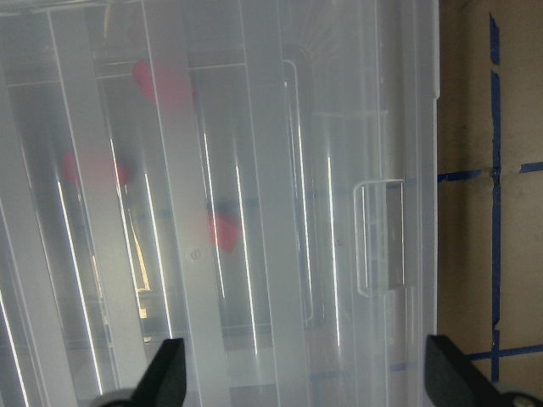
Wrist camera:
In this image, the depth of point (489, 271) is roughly 0.482 m.
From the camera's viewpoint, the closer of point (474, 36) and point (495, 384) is point (474, 36).
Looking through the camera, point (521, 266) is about 0.481 m away.
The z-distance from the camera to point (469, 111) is 0.441 m.
